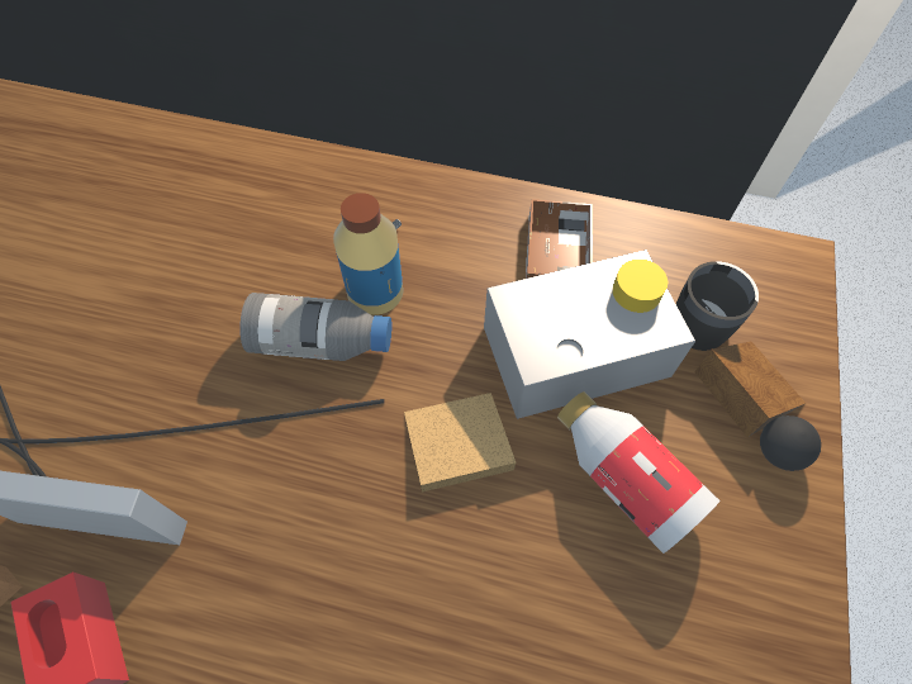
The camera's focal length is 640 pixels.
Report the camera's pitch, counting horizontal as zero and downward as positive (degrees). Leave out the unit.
61
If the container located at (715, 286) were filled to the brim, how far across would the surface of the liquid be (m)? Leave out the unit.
0.052
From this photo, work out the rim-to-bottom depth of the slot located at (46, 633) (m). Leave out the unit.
0.015
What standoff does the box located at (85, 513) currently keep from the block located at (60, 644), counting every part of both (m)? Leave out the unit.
0.033
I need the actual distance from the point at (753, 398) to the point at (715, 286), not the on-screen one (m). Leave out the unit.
0.114
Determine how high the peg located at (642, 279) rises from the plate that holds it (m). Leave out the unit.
0.018
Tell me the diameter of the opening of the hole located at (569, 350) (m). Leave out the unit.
0.021
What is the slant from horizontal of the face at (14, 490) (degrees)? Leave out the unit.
0
